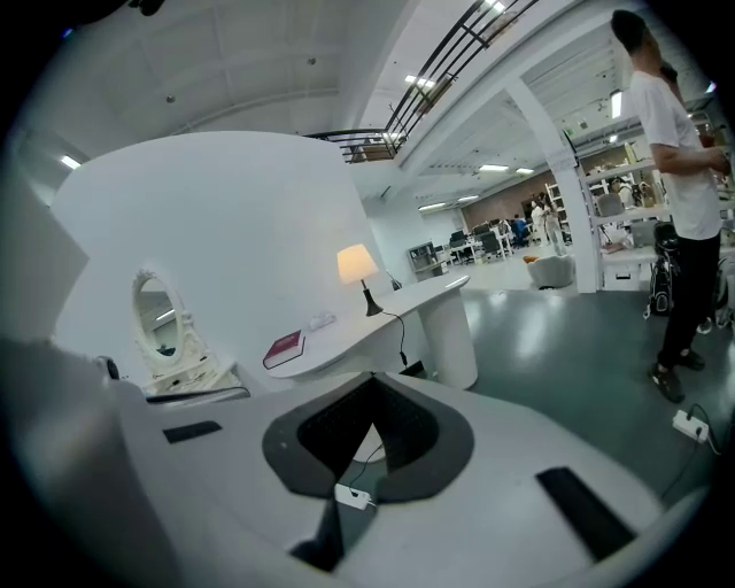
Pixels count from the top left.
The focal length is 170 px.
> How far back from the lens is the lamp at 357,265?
~32.1 inches
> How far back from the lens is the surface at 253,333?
~39.4 inches
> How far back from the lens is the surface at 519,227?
~163.2 inches
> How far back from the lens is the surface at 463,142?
~91.1 inches
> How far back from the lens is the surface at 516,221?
~164.5 inches
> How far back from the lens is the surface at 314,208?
~43.7 inches
